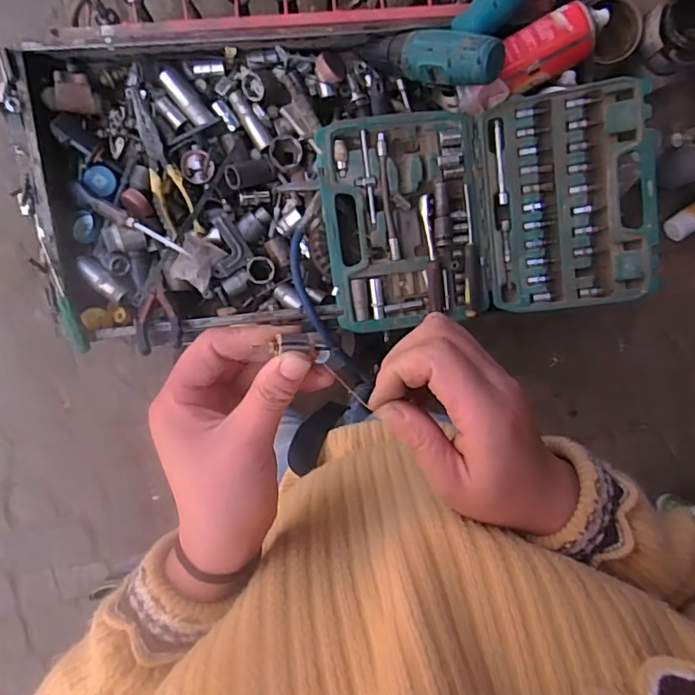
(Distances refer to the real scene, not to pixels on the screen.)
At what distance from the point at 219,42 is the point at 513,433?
2.026ft

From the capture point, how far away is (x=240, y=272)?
71.6 centimetres

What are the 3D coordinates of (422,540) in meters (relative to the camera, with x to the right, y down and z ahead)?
(0.040, 0.102, 0.272)

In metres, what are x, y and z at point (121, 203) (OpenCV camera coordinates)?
(-0.284, -0.181, 0.709)

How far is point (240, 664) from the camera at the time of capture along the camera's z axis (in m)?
0.232

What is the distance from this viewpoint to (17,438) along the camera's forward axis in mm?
1482

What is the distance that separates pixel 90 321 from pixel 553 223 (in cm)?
58.3

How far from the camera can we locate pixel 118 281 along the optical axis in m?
0.705

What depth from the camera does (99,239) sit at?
705 mm

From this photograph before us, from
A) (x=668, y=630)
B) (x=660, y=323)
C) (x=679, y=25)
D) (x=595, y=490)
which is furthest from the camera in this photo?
(x=660, y=323)

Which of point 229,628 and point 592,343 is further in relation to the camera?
point 592,343

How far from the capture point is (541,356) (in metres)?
1.425

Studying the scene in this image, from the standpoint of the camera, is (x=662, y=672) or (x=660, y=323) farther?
(x=660, y=323)

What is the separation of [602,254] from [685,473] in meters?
1.238

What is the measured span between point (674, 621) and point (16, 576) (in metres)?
1.637

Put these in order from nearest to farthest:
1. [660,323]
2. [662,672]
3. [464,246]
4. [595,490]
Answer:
1. [662,672]
2. [595,490]
3. [464,246]
4. [660,323]

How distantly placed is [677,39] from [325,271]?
1.043 m

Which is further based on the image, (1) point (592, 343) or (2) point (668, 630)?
(1) point (592, 343)

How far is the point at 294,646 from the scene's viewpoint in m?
0.238

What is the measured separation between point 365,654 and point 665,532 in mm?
196

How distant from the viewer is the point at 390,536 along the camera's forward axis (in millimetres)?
283

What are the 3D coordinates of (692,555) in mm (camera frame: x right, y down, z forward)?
(210, 127, 301)

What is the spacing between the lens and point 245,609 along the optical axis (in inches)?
10.42
